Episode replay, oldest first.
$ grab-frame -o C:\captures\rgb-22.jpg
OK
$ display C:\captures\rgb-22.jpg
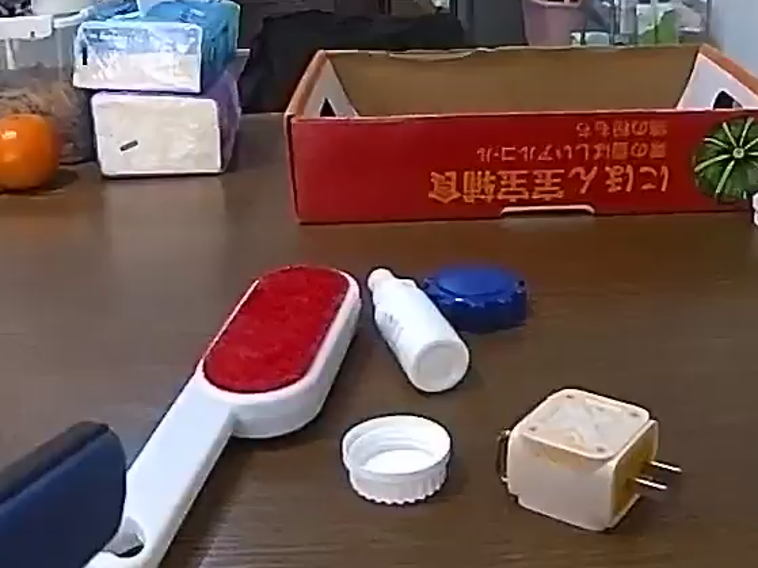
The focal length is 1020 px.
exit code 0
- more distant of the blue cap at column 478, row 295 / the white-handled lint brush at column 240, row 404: The blue cap
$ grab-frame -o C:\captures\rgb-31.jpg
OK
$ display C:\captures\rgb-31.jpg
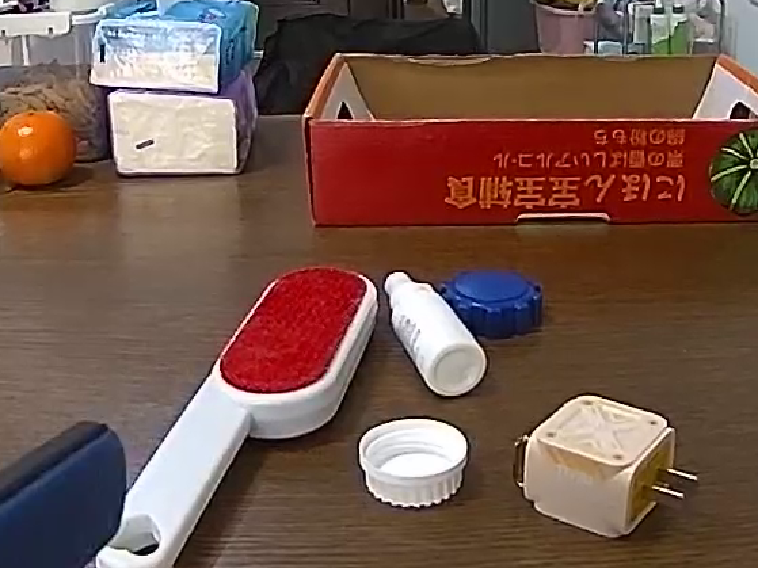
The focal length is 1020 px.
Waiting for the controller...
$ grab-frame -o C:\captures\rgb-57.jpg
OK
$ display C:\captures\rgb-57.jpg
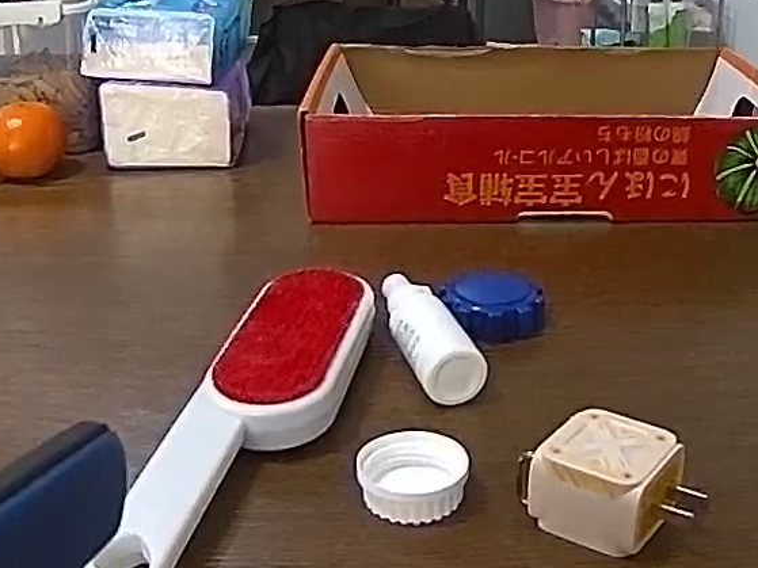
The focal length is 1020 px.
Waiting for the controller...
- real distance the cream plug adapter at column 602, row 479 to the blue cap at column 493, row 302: 173mm
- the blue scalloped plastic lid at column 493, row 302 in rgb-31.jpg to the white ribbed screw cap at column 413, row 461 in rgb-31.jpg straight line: 144mm
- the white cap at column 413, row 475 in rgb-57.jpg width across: 41mm
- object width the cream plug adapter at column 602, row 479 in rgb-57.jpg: 58mm
